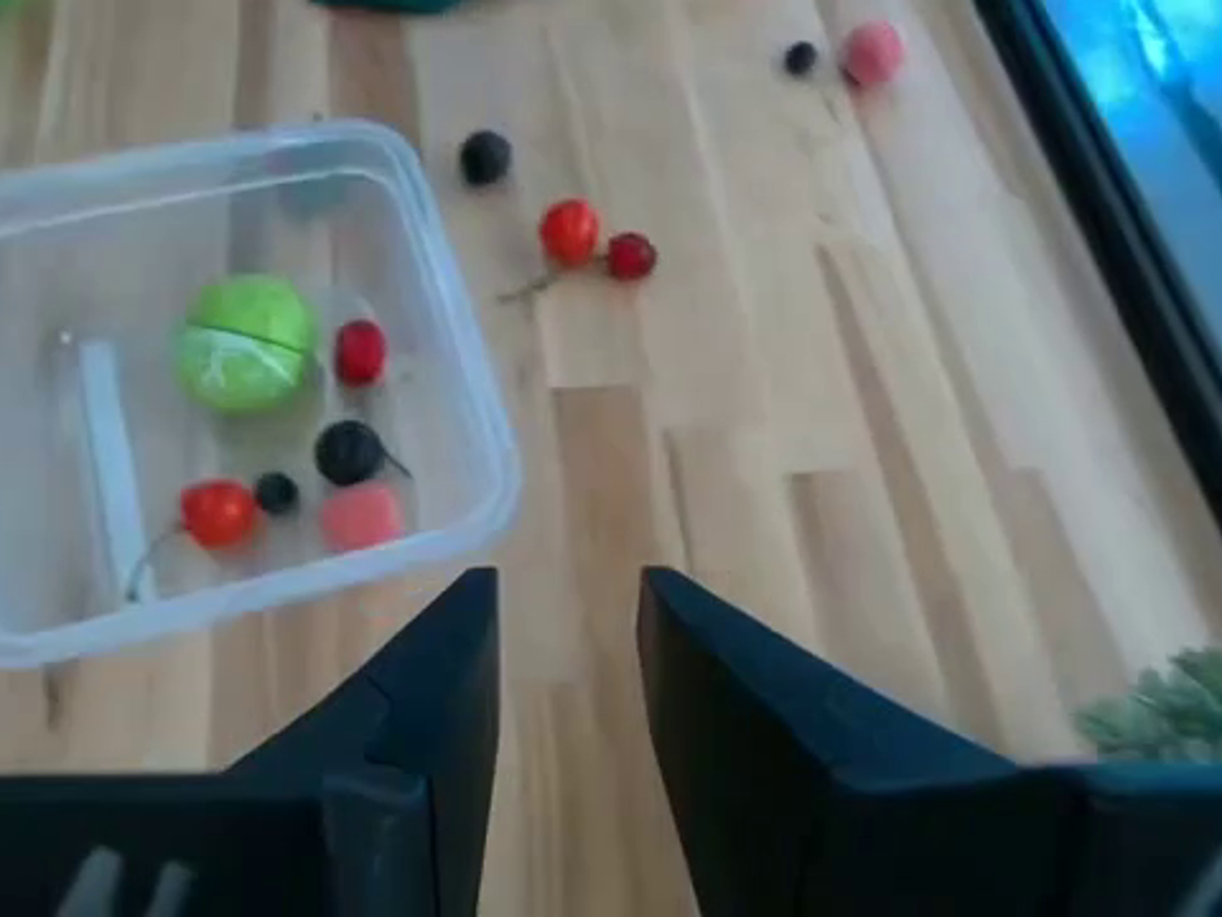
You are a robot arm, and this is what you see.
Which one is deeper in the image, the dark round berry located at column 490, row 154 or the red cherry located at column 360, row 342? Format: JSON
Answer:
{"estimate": "dark round berry"}
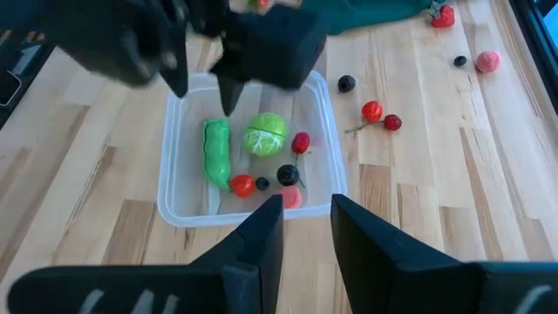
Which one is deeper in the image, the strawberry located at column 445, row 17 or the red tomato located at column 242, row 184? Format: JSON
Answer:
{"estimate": "strawberry"}
